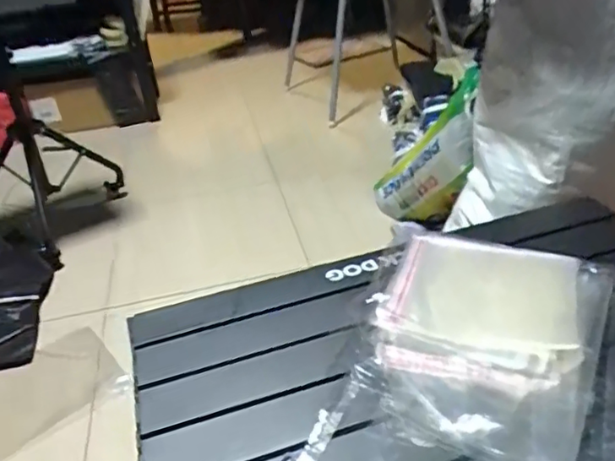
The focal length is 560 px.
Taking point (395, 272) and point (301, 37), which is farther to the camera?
point (301, 37)

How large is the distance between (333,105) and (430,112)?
582 mm

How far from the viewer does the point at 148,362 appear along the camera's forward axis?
1.840 ft

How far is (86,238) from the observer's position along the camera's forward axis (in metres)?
1.706

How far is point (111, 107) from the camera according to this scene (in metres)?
2.579

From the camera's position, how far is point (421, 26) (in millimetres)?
2721

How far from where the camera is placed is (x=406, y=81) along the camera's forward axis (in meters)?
2.132

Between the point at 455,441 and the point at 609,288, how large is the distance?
250 mm

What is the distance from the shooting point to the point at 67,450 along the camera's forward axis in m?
1.004

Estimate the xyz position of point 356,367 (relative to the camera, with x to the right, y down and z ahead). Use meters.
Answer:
(0.045, 0.126, 0.517)

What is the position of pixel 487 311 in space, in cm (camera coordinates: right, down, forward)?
(17.5, 7.9, 54.6)

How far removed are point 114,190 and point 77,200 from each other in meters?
0.131

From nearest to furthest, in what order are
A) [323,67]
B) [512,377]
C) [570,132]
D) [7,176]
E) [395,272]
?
1. [512,377]
2. [395,272]
3. [570,132]
4. [7,176]
5. [323,67]

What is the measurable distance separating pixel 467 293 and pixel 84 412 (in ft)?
2.796

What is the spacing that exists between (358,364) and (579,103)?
1.549 feet

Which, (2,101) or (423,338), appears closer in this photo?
(423,338)

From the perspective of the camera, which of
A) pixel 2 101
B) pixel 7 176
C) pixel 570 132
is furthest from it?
pixel 2 101

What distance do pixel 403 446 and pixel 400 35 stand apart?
2.584m

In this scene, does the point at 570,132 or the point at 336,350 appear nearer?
the point at 336,350

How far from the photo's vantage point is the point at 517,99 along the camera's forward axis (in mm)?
810

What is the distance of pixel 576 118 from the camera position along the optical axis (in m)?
0.740

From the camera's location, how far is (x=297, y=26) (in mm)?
2456

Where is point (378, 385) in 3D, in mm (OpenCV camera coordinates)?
(63, 138, 501)
